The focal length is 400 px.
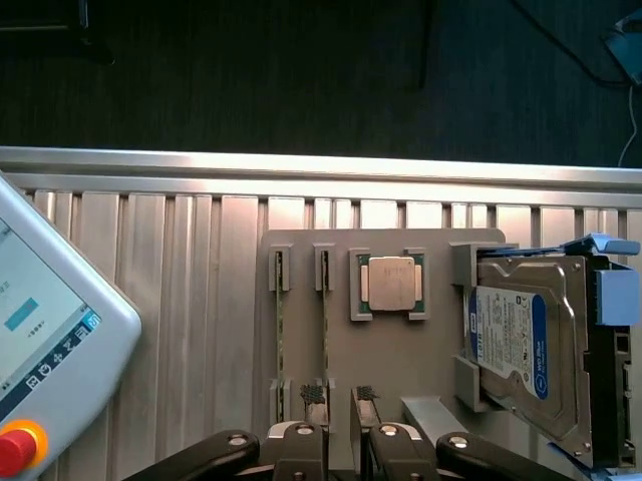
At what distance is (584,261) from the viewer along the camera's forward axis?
18.7 cm

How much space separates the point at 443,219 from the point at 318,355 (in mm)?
160

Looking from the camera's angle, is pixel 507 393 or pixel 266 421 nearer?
pixel 507 393

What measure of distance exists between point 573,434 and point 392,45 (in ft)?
4.142

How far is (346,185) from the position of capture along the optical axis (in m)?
0.345

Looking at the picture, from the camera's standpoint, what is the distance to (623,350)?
0.188 metres

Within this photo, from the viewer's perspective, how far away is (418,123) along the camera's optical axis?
3.979ft

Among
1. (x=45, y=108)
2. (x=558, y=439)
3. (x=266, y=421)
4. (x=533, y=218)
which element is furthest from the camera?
(x=45, y=108)

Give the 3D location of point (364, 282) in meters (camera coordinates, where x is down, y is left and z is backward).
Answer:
(0.030, -0.036, -0.320)

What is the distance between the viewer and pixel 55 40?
1.106 meters

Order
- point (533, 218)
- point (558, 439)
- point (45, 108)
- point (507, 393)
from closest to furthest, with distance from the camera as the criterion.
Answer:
point (558, 439) < point (507, 393) < point (533, 218) < point (45, 108)

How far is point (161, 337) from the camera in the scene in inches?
13.10

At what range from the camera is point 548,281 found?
21.4 centimetres

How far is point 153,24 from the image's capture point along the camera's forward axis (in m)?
1.194

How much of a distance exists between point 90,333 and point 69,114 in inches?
44.63

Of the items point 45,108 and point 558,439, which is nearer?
point 558,439

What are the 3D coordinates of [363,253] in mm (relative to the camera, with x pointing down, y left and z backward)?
(6, -35, -322)

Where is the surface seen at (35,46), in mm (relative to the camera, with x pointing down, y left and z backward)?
(-577, 826, -1134)

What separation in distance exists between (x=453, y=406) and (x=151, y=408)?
0.832 feet

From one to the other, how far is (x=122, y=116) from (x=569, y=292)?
1271mm

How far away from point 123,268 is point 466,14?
1351 mm

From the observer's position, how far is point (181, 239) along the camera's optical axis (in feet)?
1.108

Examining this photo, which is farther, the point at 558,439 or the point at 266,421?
the point at 266,421
